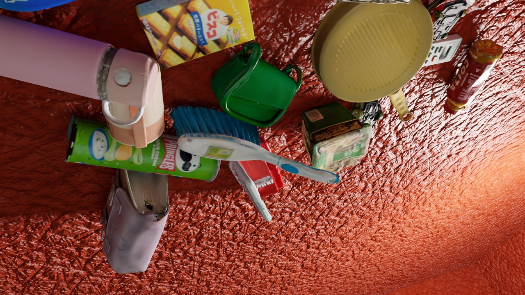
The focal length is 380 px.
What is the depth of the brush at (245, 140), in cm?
65.2
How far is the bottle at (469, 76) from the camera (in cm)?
80.3
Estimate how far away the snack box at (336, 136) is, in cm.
74.0
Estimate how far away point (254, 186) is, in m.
0.752
